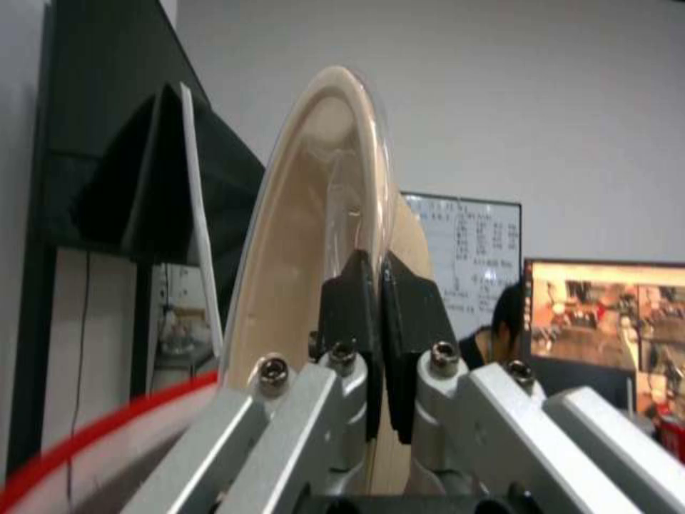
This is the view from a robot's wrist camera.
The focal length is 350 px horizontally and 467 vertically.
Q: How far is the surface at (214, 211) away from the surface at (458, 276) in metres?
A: 1.84 meters
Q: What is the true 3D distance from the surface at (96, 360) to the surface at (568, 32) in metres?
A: 3.33 meters
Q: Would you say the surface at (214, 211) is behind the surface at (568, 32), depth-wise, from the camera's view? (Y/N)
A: N
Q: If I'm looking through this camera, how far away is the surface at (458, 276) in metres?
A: 2.49 meters
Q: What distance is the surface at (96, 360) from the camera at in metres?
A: 1.03 meters
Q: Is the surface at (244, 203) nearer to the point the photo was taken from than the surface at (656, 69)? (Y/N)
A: Y
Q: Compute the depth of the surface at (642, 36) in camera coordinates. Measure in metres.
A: 2.67 meters
